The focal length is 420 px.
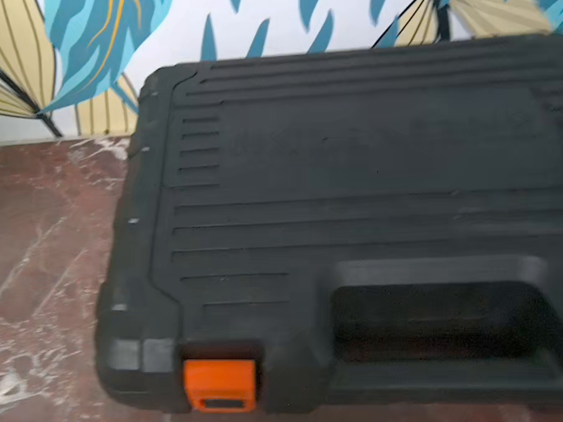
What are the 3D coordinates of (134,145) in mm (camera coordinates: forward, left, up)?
(308, 113, 47)

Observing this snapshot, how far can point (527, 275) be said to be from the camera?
0.25 meters

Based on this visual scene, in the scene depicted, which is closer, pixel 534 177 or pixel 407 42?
pixel 534 177

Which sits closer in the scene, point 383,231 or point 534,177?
point 383,231

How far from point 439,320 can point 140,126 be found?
0.801ft

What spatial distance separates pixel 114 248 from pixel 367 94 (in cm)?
21.8

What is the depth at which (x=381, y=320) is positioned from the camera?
262 millimetres

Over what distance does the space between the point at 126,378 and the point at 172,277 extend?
0.185 feet

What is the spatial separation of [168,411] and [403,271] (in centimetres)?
15.2

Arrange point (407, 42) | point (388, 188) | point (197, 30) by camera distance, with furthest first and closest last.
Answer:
point (407, 42) > point (197, 30) > point (388, 188)

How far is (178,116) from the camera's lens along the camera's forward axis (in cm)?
32.3

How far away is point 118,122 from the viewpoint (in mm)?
456

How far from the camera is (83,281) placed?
0.31 metres

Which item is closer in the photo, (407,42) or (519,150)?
(519,150)

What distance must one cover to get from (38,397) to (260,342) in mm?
168

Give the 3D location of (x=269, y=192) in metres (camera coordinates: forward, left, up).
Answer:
(0.276, 0.010, 0.011)

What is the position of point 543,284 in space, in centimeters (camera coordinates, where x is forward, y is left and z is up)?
(24.6, -13.1, -3.7)

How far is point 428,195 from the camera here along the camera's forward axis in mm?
279

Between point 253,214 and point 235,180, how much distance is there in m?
0.03

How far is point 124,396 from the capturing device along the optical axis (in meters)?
0.21

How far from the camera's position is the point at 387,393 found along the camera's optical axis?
23.3 centimetres

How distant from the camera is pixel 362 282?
0.24m

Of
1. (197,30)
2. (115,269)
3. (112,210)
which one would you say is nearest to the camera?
(115,269)
